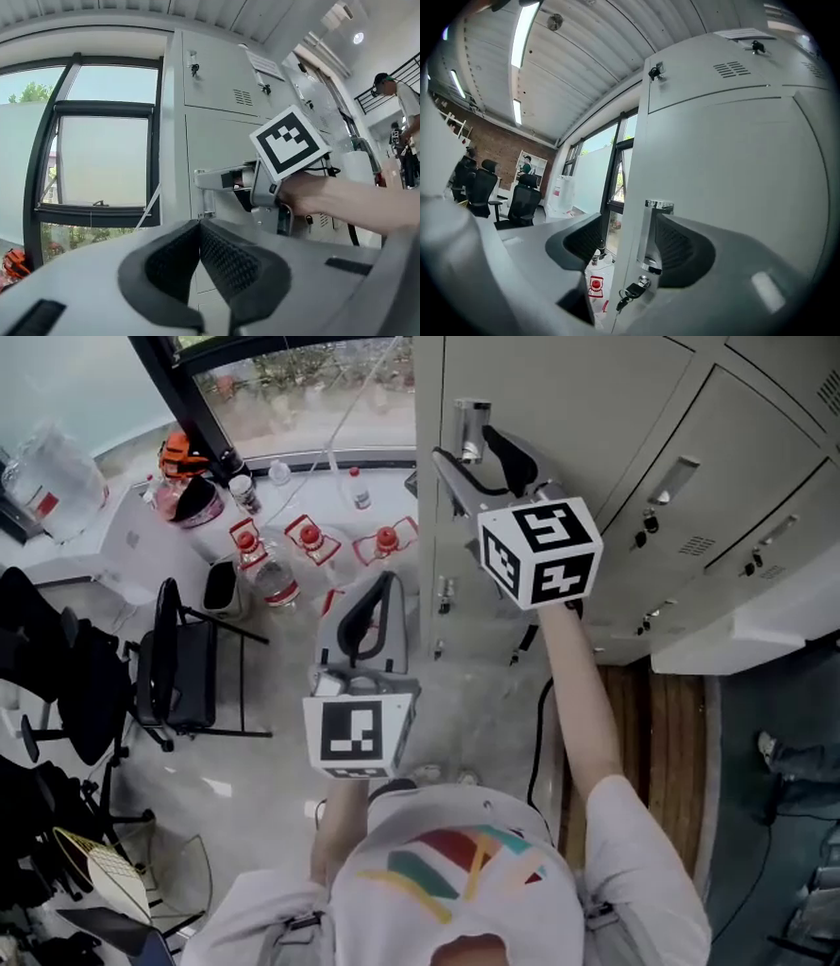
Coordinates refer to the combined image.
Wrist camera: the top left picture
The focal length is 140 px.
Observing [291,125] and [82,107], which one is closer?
[291,125]

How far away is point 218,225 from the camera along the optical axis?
10.4 cm

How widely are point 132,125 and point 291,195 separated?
1.231 m

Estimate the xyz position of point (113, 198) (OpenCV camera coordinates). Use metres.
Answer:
(-0.751, 0.258, 0.970)

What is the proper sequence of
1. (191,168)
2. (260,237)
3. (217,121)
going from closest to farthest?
(260,237)
(191,168)
(217,121)

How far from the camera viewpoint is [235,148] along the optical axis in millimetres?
377

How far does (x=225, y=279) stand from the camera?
8.1 centimetres

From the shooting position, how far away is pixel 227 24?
3.721ft

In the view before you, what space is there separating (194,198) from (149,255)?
0.793ft

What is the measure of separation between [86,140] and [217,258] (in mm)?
1321

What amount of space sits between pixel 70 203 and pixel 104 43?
151.7 cm

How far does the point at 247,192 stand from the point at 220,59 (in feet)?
1.716

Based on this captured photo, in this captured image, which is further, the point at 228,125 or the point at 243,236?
the point at 228,125

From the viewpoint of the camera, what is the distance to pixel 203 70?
1.359ft

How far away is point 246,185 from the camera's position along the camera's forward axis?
191 mm

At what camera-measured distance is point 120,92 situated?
1.061 meters

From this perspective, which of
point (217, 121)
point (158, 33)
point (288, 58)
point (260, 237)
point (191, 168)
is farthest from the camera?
point (288, 58)

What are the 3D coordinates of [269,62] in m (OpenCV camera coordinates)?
(0.333, -0.558, 0.617)

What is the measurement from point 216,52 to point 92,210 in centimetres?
111.2

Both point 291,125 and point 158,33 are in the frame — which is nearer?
point 291,125

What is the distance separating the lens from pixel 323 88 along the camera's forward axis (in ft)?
2.903

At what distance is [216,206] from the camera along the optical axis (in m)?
0.318

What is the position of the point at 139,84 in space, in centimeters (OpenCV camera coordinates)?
(-68.9, -81.2, 114.7)
